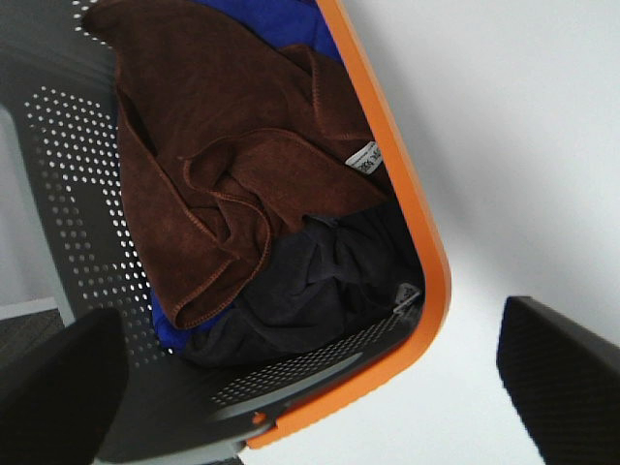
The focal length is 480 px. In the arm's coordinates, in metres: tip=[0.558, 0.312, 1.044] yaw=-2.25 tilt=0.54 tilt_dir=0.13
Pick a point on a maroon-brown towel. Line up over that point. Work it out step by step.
Maroon-brown towel: pixel (223, 164)
Spot straight below the gripper: (444, 250)
Error right in the picture ≈ -0.158 m
Error up in the picture ≈ 0.068 m
Picture right, in the arm's axes = (cos(yaw), sin(yaw)) = (cos(-2.25), sin(-2.25)) = (-0.628, -0.778)
Picture up, in the arm's axes = (-sin(yaw), cos(yaw)) = (0.778, -0.628)
Move = error right × picture right + error up × picture up = -0.158 × (-0.628, -0.778) + 0.068 × (0.778, -0.628) = (0.152, 0.080) m
Goal = tip + move = (0.558, 0.312) + (0.152, 0.080) = (0.710, 0.392) m
Distance to move = √(0.152² + 0.080²) = 0.172 m
Lined up before the move (within 0.02 m)? 0.172 ≥ 0.02, so no
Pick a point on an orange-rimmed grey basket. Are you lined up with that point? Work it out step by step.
Orange-rimmed grey basket: pixel (390, 144)
Spot straight below the gripper: (444, 250)
Error right in the picture ≈ -0.005 m
Error up in the picture ≈ 0.065 m
Picture right, in the arm's axes = (cos(yaw), sin(yaw)) = (cos(-2.25), sin(-2.25)) = (-0.628, -0.778)
Picture up, in the arm's axes = (-sin(yaw), cos(yaw)) = (0.778, -0.628)
Move = error right × picture right + error up × picture up = -0.005 × (-0.628, -0.778) + 0.065 × (0.778, -0.628) = (0.054, -0.037) m
Goal = tip + move = (0.558, 0.312) + (0.054, -0.037) = (0.612, 0.275) m
Distance to move = √(0.054² + (-0.037)²) = 0.065 m
Lined up (within 0.02 m)? 0.065 ≥ 0.02, so no
